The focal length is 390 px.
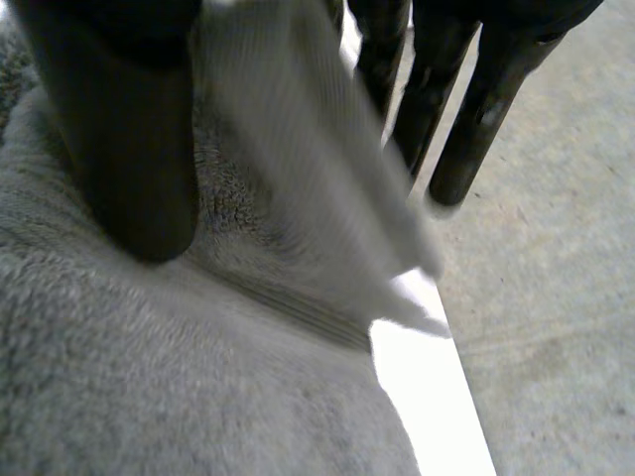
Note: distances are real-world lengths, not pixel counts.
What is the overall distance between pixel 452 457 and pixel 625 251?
1.061 feet

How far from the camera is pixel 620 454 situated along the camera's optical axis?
1.386ft

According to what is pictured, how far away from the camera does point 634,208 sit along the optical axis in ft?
1.560

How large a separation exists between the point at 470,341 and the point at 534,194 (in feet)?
0.727

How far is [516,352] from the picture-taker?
499 millimetres

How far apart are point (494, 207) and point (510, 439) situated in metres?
0.305

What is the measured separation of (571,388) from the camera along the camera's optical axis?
46.0 centimetres

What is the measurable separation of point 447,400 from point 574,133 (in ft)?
1.311

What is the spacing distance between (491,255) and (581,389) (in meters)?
0.190

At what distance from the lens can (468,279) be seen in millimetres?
554

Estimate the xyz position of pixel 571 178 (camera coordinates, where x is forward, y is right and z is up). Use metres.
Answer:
(0.520, 0.346, 0.076)

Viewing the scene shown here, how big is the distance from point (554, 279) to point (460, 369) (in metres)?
0.167

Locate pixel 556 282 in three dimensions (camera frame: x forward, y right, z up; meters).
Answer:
(0.497, 0.310, -0.061)

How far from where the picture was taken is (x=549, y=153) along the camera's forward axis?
1.786ft

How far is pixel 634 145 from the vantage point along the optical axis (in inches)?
19.44

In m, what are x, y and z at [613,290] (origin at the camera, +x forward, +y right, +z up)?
(0.464, 0.360, -0.067)

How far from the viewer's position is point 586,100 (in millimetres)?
537

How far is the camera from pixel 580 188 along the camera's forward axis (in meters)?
0.512
